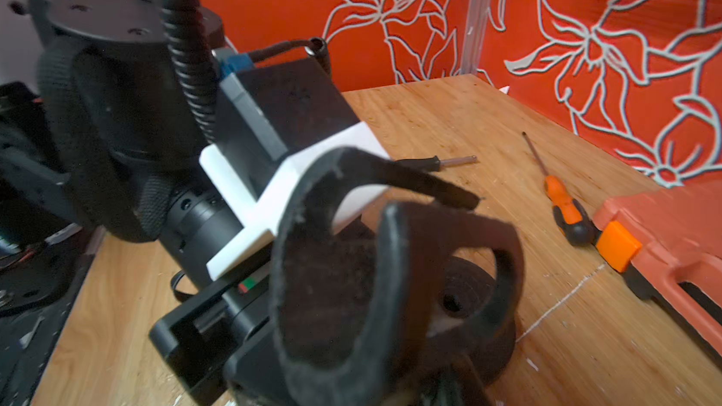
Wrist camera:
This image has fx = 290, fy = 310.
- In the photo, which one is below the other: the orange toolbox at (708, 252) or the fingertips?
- The fingertips.
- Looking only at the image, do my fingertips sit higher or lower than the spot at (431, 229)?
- Lower.
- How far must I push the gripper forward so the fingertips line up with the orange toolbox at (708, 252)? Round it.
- 14 centimeters.
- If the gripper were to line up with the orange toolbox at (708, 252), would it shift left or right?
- Right.
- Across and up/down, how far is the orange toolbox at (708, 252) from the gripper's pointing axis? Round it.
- Right 27 centimeters and down 8 centimeters.
